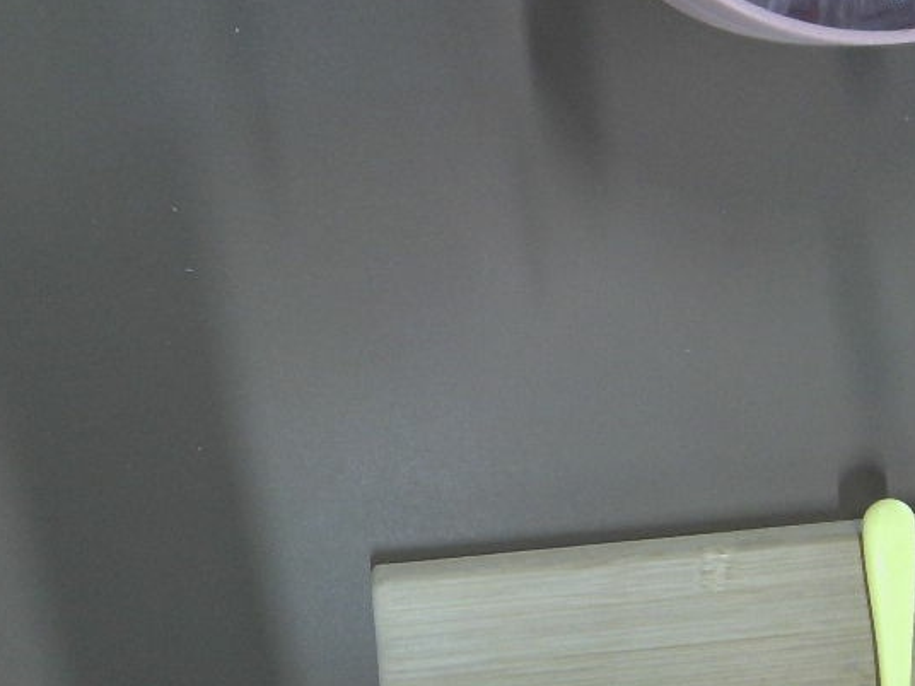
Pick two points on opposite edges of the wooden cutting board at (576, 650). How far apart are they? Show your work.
Physical size ≈ 21.3 cm
Endpoints: (379, 668), (869, 625)
Apparent size = sqrt((869 - 379)^2 + (668 - 625)^2) = 492 px
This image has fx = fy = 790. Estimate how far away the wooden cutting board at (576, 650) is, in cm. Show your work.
Depth = focal length * physical size / apparent size = 790 * 21.3 / 492 = 34.2 cm
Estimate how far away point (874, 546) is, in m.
0.335
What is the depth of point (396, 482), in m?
0.336
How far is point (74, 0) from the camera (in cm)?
30.6
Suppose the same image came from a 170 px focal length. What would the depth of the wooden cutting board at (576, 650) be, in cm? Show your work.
Depth = focal length * physical size / apparent size = 170 * 21.3 / 492 = 7.4 cm
